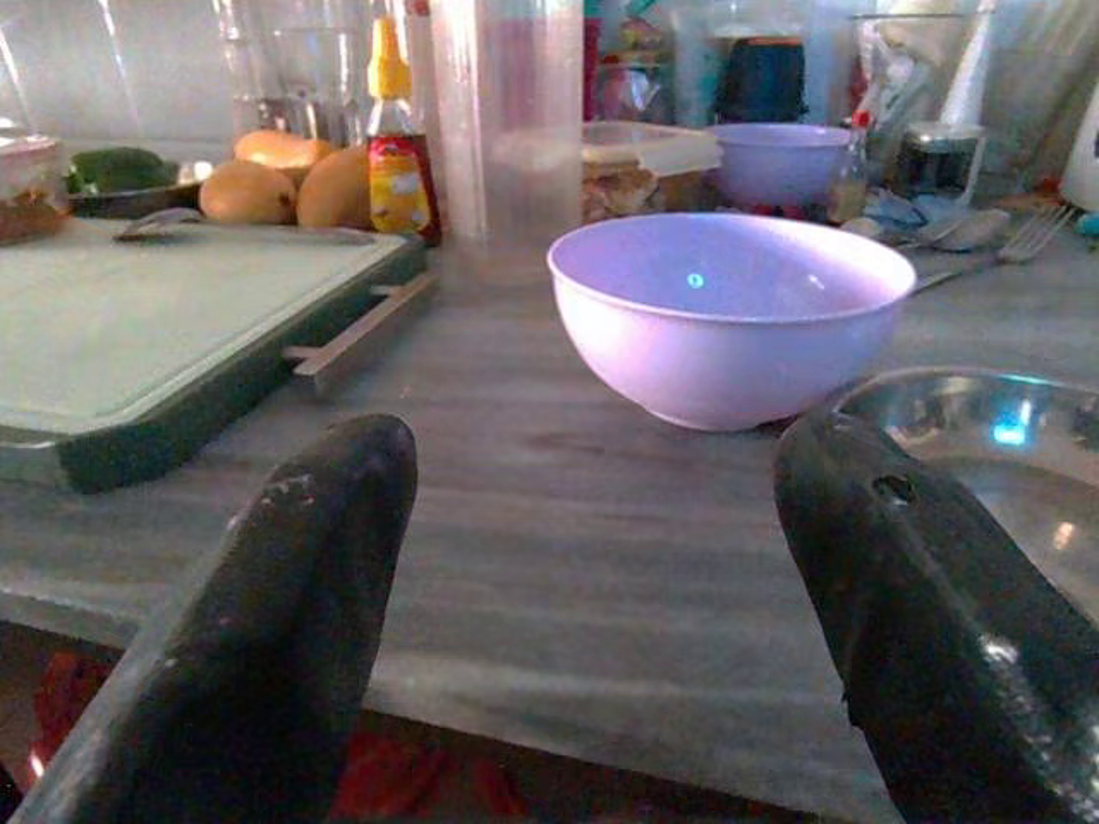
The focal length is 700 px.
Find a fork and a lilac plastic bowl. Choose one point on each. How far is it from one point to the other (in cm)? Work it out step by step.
Fork: at (1036, 232), depth ≈ 51.1 cm
Lilac plastic bowl: at (723, 321), depth ≈ 22.0 cm
Offset in the image plane ≈ 31.9 cm
Depth offset = 51.1 − 22.0 = 29.1 cm
Straight-line distance = √(offset in the image plane² + depth offset²) = √(31.9² + 29.1²) = 43.2 cm
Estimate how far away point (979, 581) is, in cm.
6.1
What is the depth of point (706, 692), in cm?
17.0
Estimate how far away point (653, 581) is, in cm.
20.4
